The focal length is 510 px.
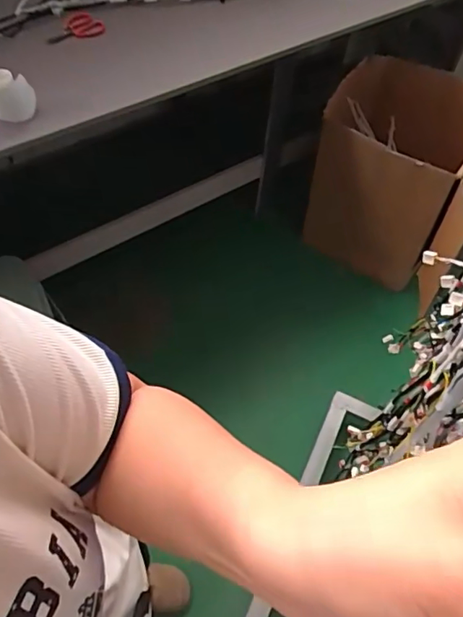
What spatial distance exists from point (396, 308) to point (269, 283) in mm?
540

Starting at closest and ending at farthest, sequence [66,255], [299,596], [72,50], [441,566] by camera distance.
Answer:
[441,566], [299,596], [72,50], [66,255]

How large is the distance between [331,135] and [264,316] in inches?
37.05

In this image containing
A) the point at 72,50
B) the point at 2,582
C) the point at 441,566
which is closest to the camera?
the point at 441,566

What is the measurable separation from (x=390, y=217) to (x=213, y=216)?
0.720 meters

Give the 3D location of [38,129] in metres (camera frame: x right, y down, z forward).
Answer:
(-0.404, -0.378, 1.077)

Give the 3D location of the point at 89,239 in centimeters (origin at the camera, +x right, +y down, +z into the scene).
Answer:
(-45.3, -22.6, 166.1)

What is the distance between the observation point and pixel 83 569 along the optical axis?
31.3cm

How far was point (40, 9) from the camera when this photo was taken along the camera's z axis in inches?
49.50

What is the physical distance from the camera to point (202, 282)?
89.14 inches

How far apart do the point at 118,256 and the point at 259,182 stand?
75.4cm

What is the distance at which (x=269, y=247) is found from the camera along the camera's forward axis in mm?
2124

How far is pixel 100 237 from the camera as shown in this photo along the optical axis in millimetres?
1675

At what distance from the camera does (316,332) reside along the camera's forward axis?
2.205m

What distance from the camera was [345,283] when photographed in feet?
6.782

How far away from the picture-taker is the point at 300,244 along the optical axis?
2072mm

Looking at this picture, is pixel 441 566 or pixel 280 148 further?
pixel 280 148

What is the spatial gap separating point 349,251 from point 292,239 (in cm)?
23.7

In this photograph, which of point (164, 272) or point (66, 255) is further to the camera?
point (164, 272)

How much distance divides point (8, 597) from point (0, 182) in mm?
1809

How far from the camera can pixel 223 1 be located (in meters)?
1.371

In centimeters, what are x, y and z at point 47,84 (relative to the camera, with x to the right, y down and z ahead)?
(-44.2, -54.0, 122.7)

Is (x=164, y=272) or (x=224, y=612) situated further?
(x=164, y=272)
